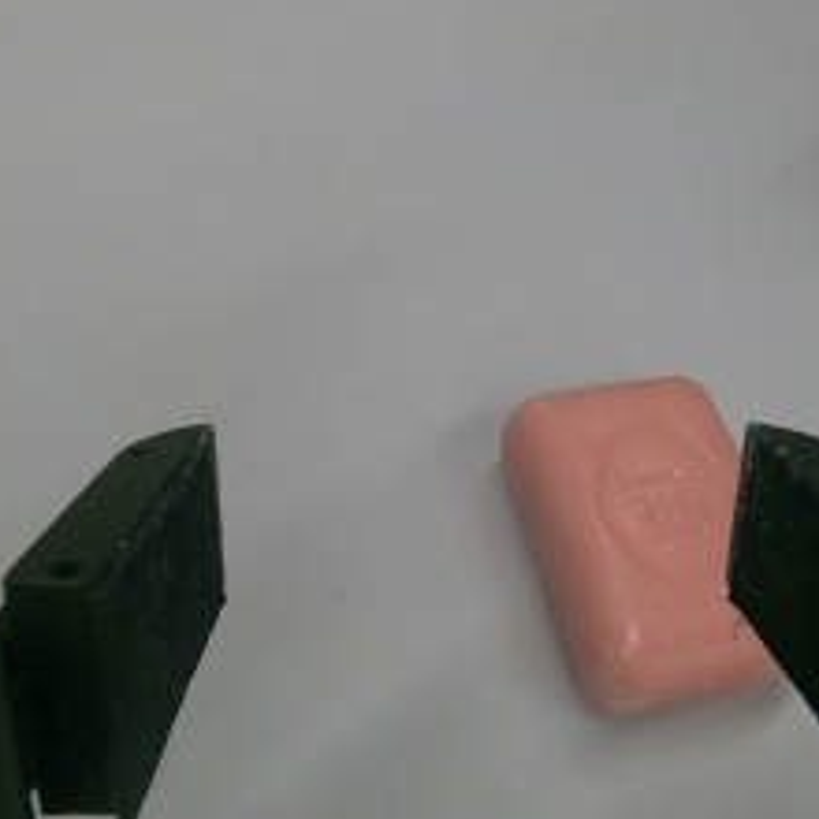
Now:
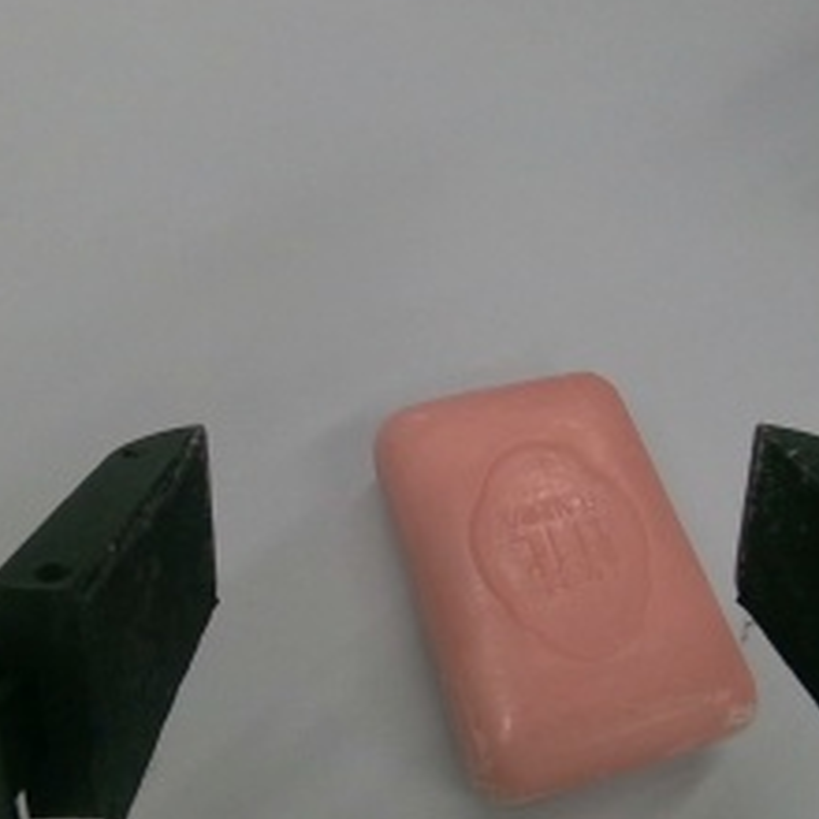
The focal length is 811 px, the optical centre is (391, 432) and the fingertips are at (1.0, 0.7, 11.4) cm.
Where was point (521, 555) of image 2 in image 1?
[637, 510]
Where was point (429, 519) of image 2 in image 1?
[558, 483]
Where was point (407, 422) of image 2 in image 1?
[535, 408]
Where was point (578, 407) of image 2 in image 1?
[677, 401]
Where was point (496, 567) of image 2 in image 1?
[618, 519]
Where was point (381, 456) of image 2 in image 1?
[512, 435]
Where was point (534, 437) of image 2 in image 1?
[642, 422]
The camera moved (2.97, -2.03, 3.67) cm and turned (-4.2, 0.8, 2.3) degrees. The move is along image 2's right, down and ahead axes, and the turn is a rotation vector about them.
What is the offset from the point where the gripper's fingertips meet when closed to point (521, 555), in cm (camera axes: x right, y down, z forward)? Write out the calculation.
Match in image 1: (637, 510)
Lens distortion: small
Corrected for the turn = (637, 510) rotated by (4.2, -0.8, -2.3) degrees = (625, 441)
Shift in y = 441 - 555 = -114 px
Pixels from centre = 441 - 432 = 9 px
Depth = (focal length * move down - pixels from centre * move ahead) / shift = (811 * (-2.03) - 9 * 3.67) / (-114) = (-1646.33 - 33.03) / (-114) = -1679.36 / (-114) = 14.7 cm
Right of the camera = (x - centre x) * depth / focal length = (521 - 391) * 14.7 / 811 = 2.4 cm
Down from the camera = (y - centre y) * depth / focal length = (555 - 432) * 14.7 / 811 = 2.2 cm
From the fingertips = (right, down, depth) - fingertips = (2.4, 2.2, 14.7) - (1.0, 0.7, 11.4) = (1.4, 1.5, 3.3) cm
If I closed now, would that point be between the fingertips? no
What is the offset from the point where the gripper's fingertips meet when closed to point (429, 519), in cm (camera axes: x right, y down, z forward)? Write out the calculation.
Match in image 1: (558, 483)
Lens distortion: small
Corrected for the turn = (558, 483) rotated by (4.2, -0.8, -2.3) degrees = (547, 417)
Shift in x = 547 - 429 = 118 px
Pixels from centre = 547 - 391 = 156 px
Depth = (focal length * move right - pixels from centre * move ahead) / shift = (811 * 2.97 - 156 * 3.67) / 118 = (2408.67 - 572.52) / 118 = 1836.15 / 118 = 15.6 cm
Right of the camera = (x - centre x) * depth / focal length = (429 - 391) * 15.6 / 811 = 0.7 cm
Down from the camera = (y - centre y) * depth / focal length = (519 - 432) * 15.6 / 811 = 1.7 cm
From the fingertips = (right, down, depth) - fingertips = (0.7, 1.7, 15.6) - (1.0, 0.7, 11.4) = (-0.3, 1.0, 4.2) cm
If I closed now, would that point be between the fingertips? no
